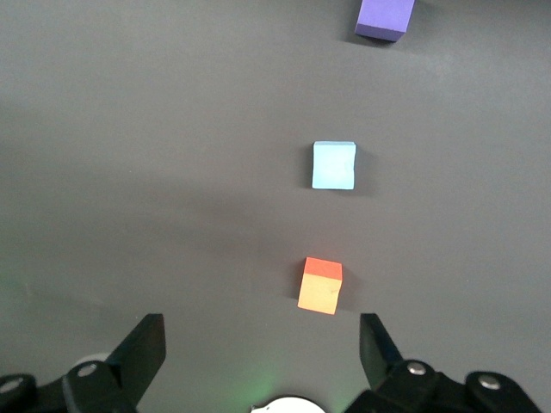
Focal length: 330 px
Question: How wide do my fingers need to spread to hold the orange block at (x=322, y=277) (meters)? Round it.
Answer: Maybe 0.06 m.

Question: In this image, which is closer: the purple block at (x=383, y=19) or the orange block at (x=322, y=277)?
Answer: The purple block is closer to the camera.

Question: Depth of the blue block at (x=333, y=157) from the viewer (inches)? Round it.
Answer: Depth: 18 in.

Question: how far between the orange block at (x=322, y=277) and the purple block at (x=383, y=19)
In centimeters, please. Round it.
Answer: Close to 36 cm.

